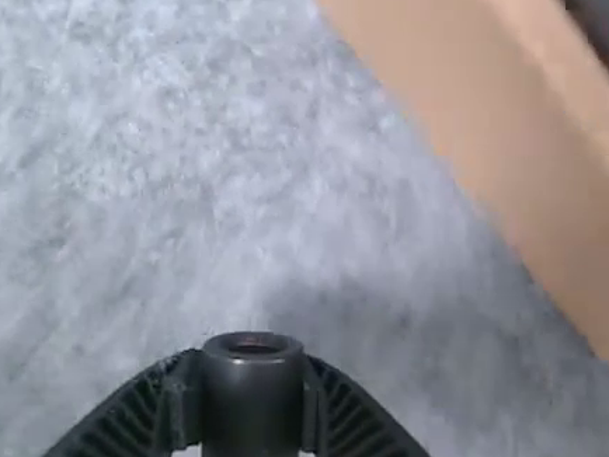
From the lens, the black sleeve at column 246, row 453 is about 11 cm away.
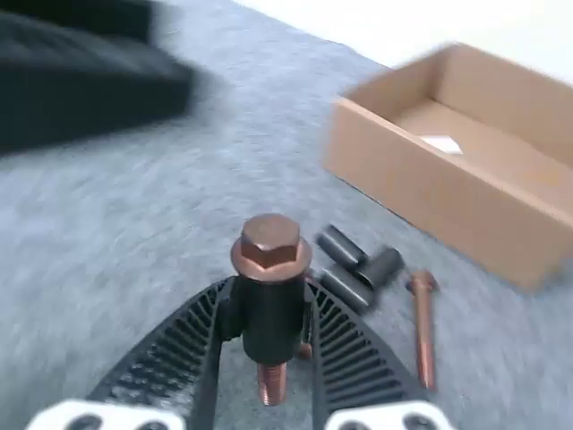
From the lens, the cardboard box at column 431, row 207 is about 29 cm away.
